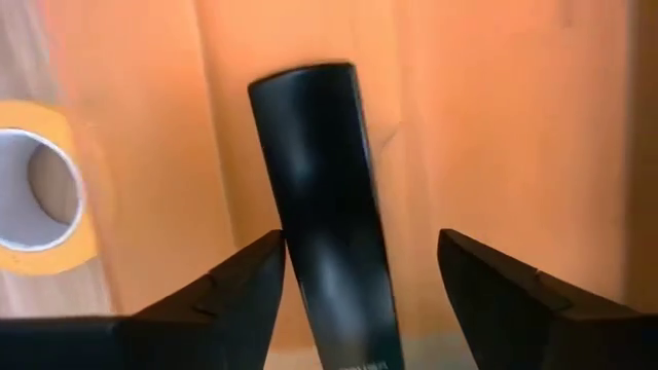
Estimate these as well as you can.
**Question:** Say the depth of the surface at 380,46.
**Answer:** about 12.4 cm

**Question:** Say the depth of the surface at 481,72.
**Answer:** about 12.6 cm

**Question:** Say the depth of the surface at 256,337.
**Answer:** about 7.9 cm

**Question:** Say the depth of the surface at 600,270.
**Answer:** about 13.9 cm

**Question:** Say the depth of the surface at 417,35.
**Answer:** about 12.4 cm

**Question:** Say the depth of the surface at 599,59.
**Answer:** about 12.5 cm

